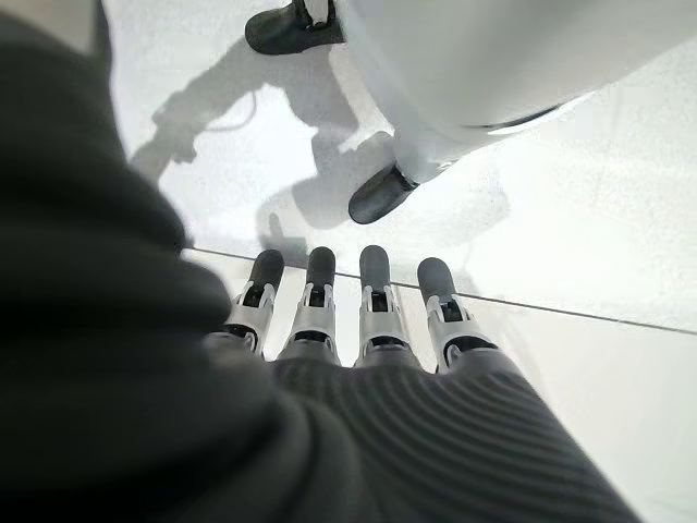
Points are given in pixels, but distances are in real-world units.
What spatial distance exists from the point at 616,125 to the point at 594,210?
0.132 m

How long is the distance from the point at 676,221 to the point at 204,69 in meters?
0.812

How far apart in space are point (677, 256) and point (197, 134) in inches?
32.08

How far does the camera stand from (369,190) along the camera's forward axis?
0.531m

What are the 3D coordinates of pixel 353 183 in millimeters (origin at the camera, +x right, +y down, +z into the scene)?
(56, -136, 549)

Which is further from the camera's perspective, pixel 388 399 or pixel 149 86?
pixel 149 86

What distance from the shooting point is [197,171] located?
1.975 ft

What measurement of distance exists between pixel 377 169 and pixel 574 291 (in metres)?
0.371

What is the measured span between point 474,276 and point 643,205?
0.886 feet

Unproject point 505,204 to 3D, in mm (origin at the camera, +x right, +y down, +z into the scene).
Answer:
(303, -97, 532)

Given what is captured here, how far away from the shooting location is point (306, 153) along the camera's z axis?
562 millimetres

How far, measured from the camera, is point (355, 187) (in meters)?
0.547

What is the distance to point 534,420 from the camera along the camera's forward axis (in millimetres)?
60

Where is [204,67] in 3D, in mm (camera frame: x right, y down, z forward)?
(-207, -350, 579)

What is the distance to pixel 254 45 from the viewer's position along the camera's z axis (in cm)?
52.6

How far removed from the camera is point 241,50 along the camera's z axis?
56.4 centimetres

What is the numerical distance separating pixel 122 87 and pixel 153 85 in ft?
0.206

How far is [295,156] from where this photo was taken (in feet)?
1.857

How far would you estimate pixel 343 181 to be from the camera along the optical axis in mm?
553
